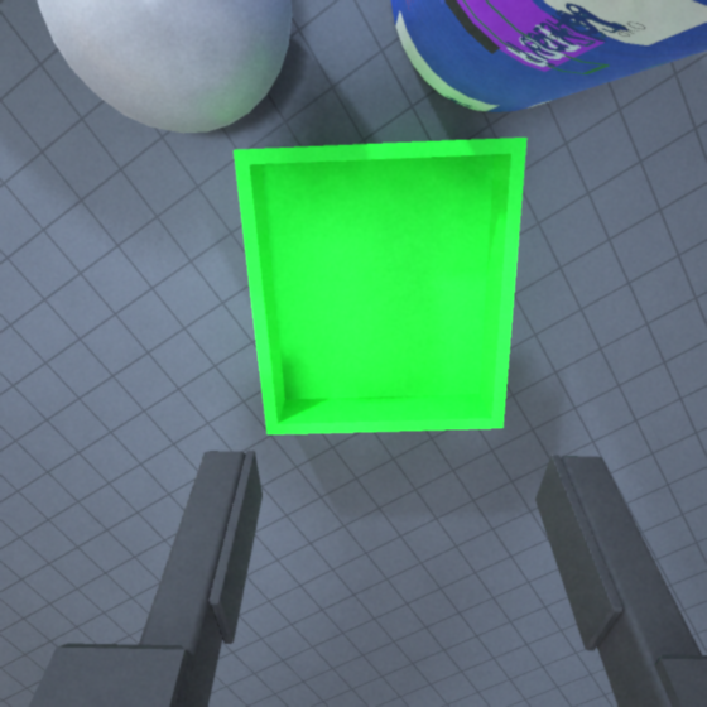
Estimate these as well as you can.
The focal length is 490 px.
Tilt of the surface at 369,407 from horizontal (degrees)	90
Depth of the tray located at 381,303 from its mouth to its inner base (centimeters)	1.8
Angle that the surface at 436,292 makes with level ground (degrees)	0
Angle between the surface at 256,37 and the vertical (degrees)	27
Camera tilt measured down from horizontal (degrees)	69
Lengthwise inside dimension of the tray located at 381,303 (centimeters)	8.2
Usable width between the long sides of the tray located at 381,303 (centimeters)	7.2
